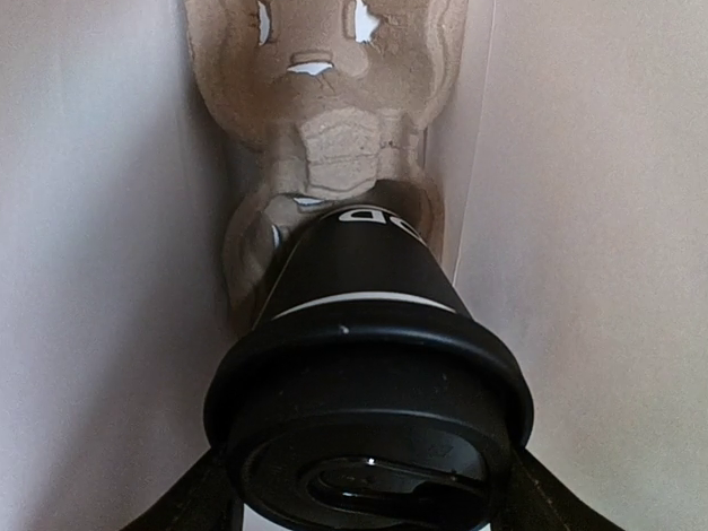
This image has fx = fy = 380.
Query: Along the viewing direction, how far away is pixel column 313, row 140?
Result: 16.1 cm
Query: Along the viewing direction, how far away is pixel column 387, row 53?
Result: 15.5 cm
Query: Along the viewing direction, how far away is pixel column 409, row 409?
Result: 6.5 cm
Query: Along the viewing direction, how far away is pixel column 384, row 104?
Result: 16.5 cm
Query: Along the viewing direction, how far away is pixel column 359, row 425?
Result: 7.0 cm
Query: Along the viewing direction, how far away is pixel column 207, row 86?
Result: 14.8 cm
